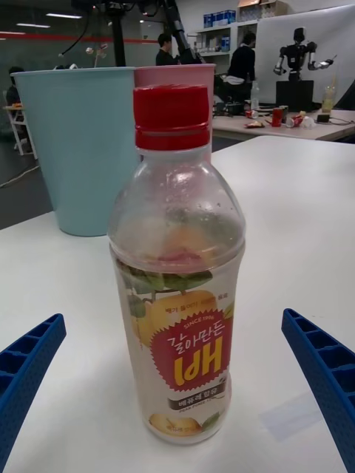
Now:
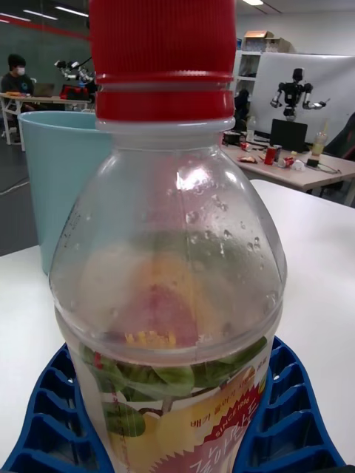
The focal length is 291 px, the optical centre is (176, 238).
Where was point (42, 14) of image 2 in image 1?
[35, 24]
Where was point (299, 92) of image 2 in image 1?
[302, 53]
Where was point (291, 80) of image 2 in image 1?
[293, 42]
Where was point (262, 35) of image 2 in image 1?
[257, 2]
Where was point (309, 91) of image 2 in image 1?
[313, 50]
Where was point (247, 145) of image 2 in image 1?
[252, 112]
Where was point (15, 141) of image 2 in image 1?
[27, 151]
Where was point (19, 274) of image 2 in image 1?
[39, 233]
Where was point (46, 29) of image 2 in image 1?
[40, 37]
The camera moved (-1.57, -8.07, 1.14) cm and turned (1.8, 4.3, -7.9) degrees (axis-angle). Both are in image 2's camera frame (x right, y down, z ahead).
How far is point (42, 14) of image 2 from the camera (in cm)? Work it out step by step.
Same point in image 1: (35, 24)
Lens distortion: small
Corrected for the turn = (35, 24) rotated by (-1.8, -4.3, 7.9) degrees = (42, 12)
Disparity in y = 12 - 14 = -2 px, too small to triangulate
Depth ≈ 584.4 cm
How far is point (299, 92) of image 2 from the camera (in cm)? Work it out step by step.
Same point in image 1: (302, 53)
Lens distortion: small
Corrected for the turn = (302, 53) rotated by (-1.8, -4.3, 7.9) degrees = (297, 88)
Disparity in y = 88 - 92 = -4 px, too small to triangulate
Depth ≈ 470.0 cm
